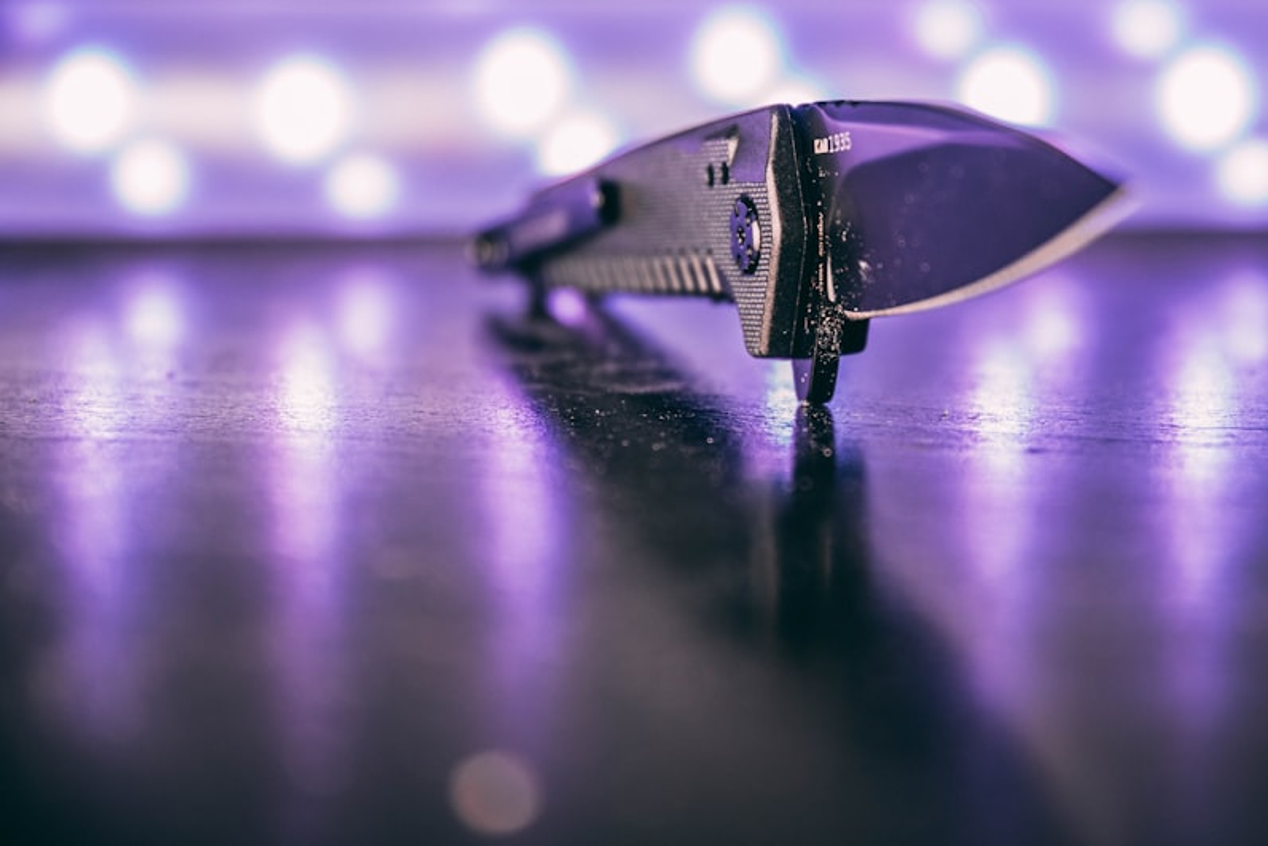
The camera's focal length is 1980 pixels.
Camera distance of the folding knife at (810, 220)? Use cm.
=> Approx. 36.4 cm.
